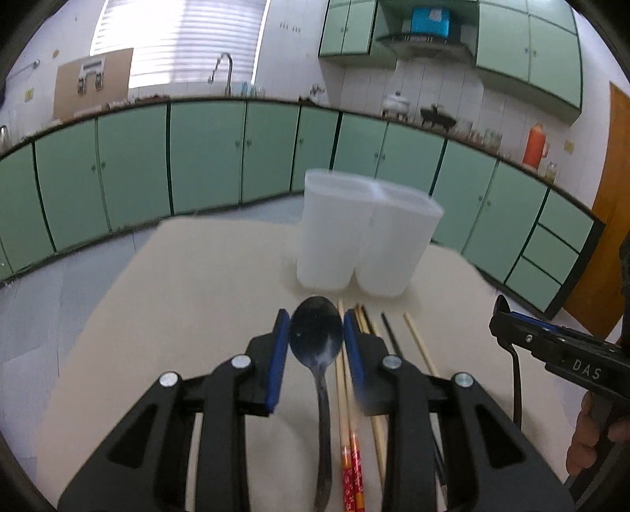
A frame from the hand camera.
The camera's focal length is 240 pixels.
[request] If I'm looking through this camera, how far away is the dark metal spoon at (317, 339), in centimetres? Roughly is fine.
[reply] 11 centimetres
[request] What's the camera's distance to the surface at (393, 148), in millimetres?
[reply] 1578 millimetres
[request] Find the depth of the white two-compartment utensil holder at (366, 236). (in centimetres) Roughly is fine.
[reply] 25 centimetres
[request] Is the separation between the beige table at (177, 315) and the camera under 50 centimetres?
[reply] Yes
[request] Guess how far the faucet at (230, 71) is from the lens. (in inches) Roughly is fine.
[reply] 53 inches
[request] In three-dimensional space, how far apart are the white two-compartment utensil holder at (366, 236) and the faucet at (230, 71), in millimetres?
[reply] 1915 millimetres
